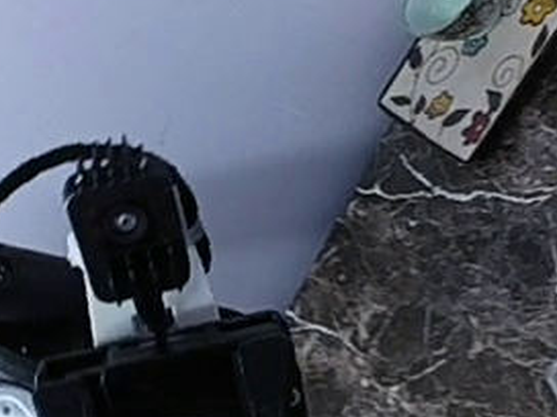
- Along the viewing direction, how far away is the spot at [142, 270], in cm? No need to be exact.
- I'd estimate 23 cm.
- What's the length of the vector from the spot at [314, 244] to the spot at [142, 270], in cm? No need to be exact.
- Roughly 62 cm.
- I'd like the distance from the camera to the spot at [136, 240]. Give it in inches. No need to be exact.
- Depth: 9 in.
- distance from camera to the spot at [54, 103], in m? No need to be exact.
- I'd estimate 0.70 m.
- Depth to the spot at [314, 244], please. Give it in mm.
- Depth: 852 mm.
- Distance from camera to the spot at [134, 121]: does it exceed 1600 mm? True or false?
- false
